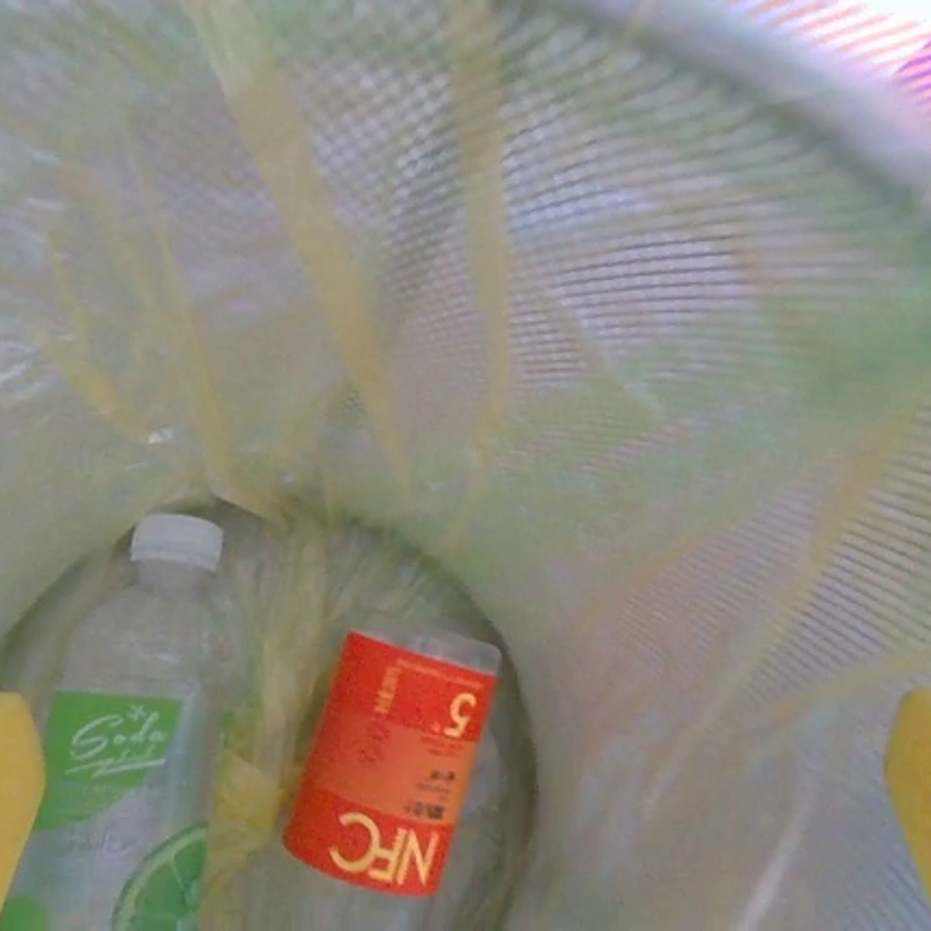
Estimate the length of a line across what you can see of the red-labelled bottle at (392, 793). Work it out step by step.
True span ≈ 5.6 cm
Opposite edges: (306, 761), (458, 818)
Apparent span = √((458 - 306)² + (818 - 761)²) = 162 px
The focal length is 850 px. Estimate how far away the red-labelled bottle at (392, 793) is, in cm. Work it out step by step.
Distance = focal length × true span / apparent span = 850 × 5.6 / 162 = 29.4 cm
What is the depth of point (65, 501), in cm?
24.8
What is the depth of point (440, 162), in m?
0.140
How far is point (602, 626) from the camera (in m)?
0.263
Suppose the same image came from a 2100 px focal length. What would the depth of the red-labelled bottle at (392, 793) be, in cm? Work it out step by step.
Distance = focal length × true span / apparent span = 2100 × 5.6 / 162 = 72.6 cm
